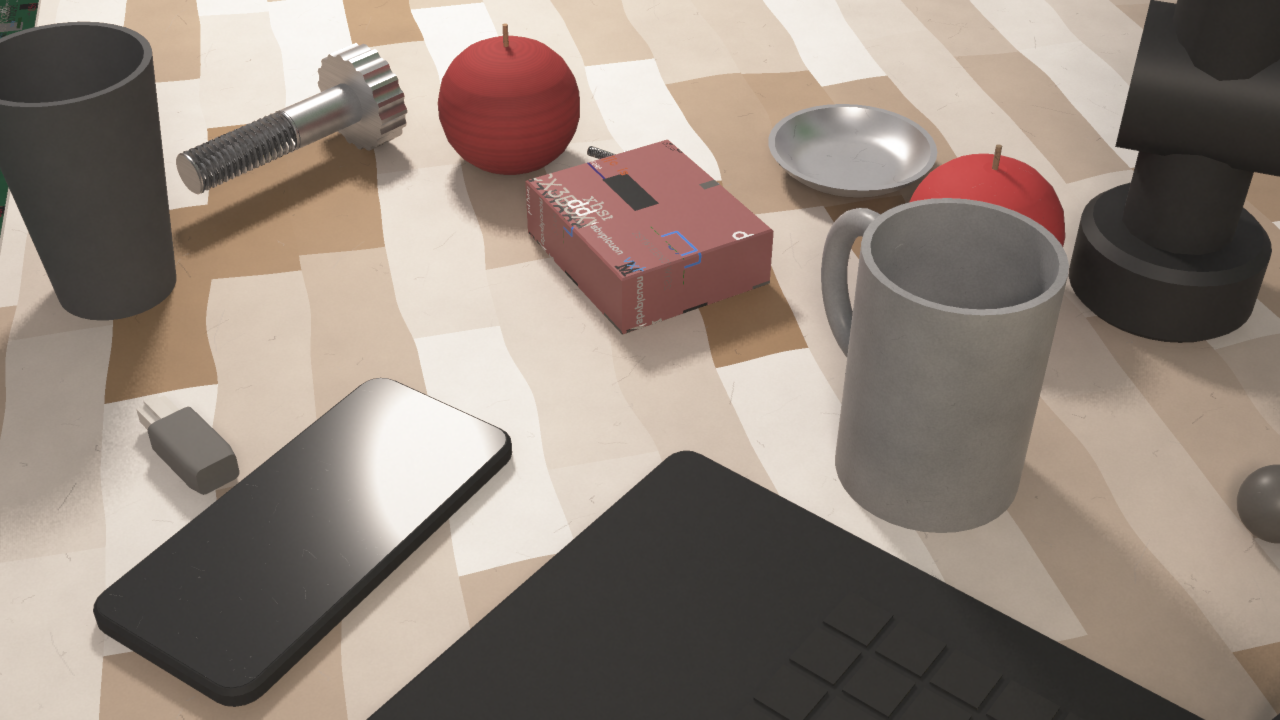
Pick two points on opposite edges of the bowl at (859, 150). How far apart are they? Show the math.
Actual span ≈ 7.7 cm
Endpoints: (770, 150), (936, 150)
Apparent span = 936 − 770 = 166 px
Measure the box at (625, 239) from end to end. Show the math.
Actual span ≈ 8.1 cm
Endpoints: (557, 263), (738, 200)
Apparent span = √((738 − 557)² + (263 − 200)²) = 192 px
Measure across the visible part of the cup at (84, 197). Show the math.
Actual span ≈ 11.8 cm
Endpoints: (66, 22), (98, 319)
Apparent span = √((98 − 66)² + (319 − 22)²) = 299 px
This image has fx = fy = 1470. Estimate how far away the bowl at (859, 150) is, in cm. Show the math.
Distance = focal length × actual span / apparent span = 1470 × 7.7 / 166 = 68.2 cm
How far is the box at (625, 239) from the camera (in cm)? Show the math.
Distance = focal length × actual span / apparent span = 1470 × 8.1 / 192 = 62.0 cm
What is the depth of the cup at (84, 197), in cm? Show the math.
Distance = focal length × actual span / apparent span = 1470 × 11.8 / 299 = 58.0 cm
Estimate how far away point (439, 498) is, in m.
0.507
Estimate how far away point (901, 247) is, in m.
0.504
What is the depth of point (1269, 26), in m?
0.513
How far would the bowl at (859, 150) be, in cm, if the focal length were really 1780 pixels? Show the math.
Distance = focal length × actual span / apparent span = 1780 × 7.7 / 166 = 82.6 cm
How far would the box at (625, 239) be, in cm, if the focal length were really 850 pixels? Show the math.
Distance = focal length × actual span / apparent span = 850 × 8.1 / 192 = 35.9 cm
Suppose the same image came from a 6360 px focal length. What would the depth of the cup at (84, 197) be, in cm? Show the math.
Distance = focal length × actual span / apparent span = 6360 × 11.8 / 299 = 251.0 cm
